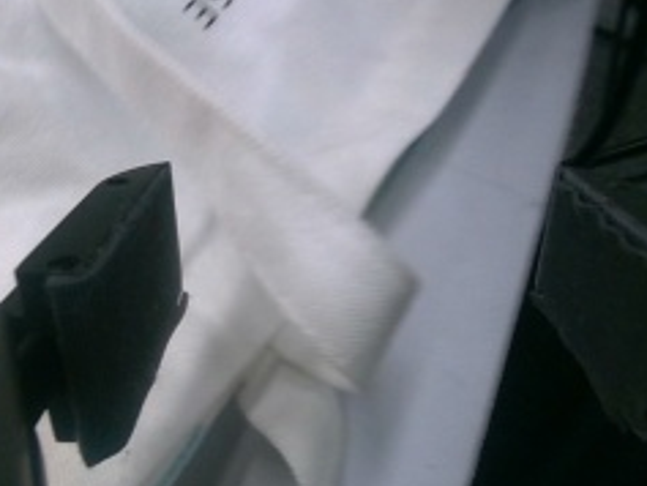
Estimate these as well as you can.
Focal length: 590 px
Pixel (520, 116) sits 201 millimeters from the camera.
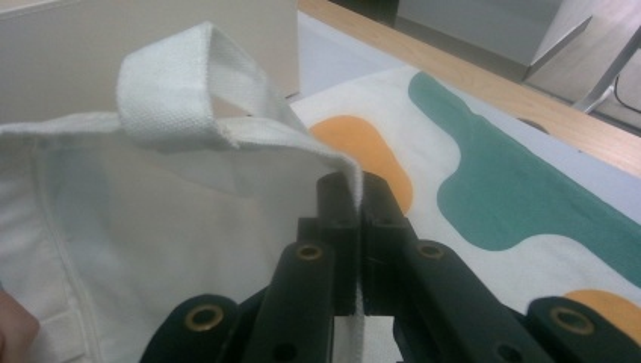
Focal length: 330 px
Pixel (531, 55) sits 1486 millimeters from the camera.
